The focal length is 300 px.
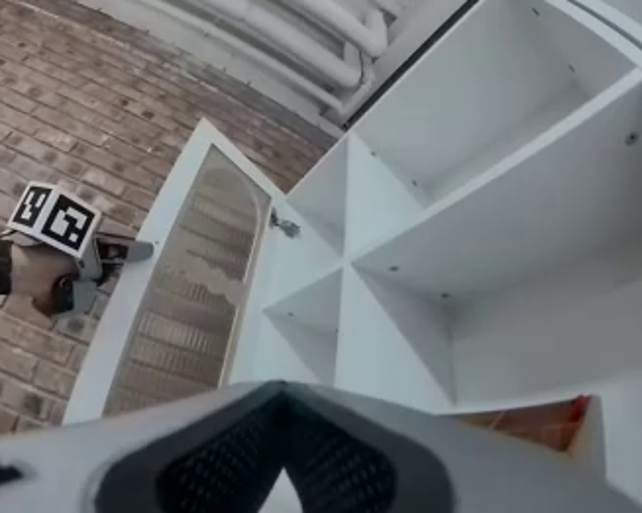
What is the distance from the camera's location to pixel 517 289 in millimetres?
421

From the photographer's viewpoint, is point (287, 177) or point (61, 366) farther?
point (287, 177)

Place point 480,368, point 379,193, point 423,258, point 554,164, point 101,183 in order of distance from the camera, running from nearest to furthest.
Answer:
point 554,164 → point 423,258 → point 480,368 → point 379,193 → point 101,183

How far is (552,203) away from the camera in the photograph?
27.9 cm

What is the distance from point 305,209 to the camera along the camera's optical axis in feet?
2.62

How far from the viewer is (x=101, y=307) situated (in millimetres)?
532

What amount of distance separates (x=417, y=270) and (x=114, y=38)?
126.6cm

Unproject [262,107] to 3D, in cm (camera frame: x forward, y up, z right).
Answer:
(109.9, 60.7, -23.4)

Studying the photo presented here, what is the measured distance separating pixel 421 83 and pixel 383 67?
0.88 metres

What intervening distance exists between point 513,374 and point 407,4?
4.919 feet

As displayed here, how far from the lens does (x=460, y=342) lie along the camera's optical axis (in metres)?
0.47

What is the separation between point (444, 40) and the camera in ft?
1.34

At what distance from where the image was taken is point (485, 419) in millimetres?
297

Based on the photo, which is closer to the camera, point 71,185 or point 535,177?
point 535,177

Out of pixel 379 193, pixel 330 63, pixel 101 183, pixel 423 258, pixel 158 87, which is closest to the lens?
pixel 423 258

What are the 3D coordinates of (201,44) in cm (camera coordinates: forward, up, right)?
(98.6, 87.3, -48.1)

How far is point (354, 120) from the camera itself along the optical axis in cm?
142.1

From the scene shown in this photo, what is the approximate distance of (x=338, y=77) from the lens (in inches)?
40.48

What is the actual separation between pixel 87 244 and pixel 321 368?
20.34 inches

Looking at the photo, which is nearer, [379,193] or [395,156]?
[379,193]

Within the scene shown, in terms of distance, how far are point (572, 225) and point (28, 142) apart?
1093 mm

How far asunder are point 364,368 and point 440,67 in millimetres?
505

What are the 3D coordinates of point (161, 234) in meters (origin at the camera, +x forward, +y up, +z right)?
(0.430, 0.033, -0.252)
